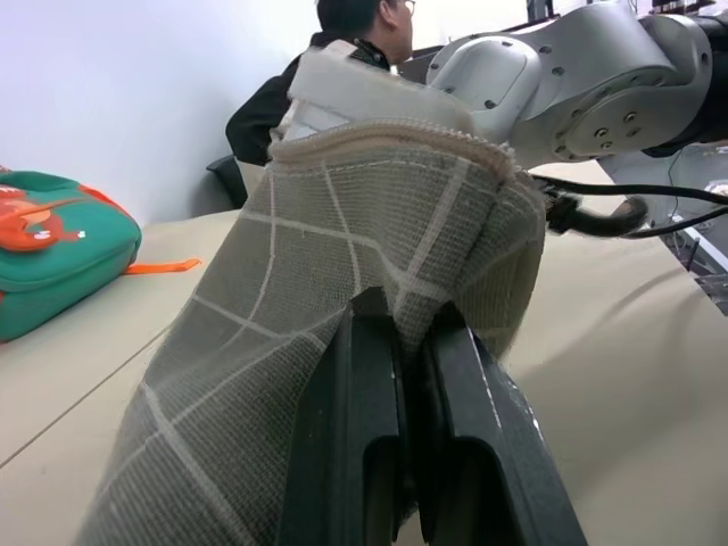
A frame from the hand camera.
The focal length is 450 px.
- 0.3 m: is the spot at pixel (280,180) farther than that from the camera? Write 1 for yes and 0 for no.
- 0
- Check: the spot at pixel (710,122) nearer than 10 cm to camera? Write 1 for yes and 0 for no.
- 0
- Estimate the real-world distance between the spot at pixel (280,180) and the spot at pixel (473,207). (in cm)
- Straight line: 8.3 cm.
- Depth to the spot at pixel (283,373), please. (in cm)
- 9.5 cm from the camera.
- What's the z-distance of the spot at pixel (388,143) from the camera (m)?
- Estimated at 0.097 m.
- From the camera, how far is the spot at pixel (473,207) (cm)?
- 7.8 cm or so.
